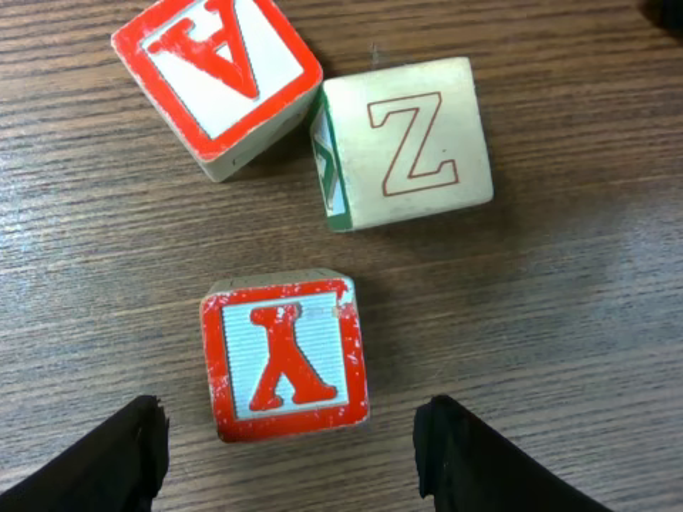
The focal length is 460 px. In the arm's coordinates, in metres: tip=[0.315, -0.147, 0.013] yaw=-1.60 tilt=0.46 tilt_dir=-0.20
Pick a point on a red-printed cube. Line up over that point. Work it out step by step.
Red-printed cube: at (215, 54)
Spot straight below the gripper: (295, 420)
Offset right in the image ≈ -0.016 m
Offset up in the image ≈ 0.072 m
Image right, in the arm's axes = (cos(yaw), sin(yaw)) = (cos(-1.60), sin(-1.60)) = (-0.029, -1.000)
Image up, in the arm's axes = (-sin(yaw), cos(yaw)) = (1.000, -0.029)
Move = offset right × image right + offset up × image up = -0.016 × (-0.029, -1.000) + 0.072 × (1.000, -0.029) = (0.072, 0.014) m
Goal = tip + move = (0.315, -0.147) + (0.072, 0.014) = (0.387, -0.133) m
Length of the move = √(0.072² + 0.014²) = 0.073 m
Lined up before the move (within 0.02 m)? 0.073 ≥ 0.02, so no
